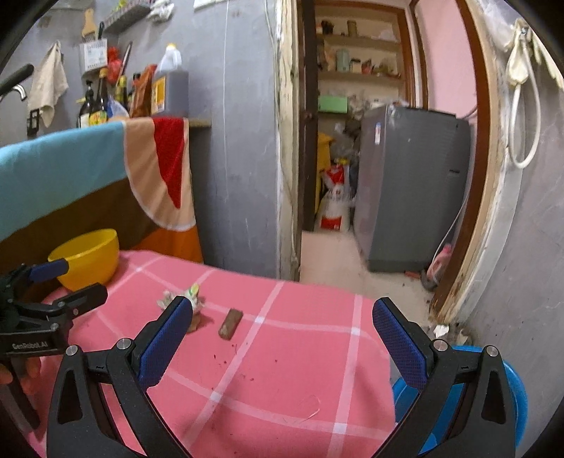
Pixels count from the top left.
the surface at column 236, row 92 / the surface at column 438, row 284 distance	110.4cm
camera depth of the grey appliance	80.4cm
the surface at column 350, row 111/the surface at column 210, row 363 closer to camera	the surface at column 210, row 363
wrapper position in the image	column 193, row 294
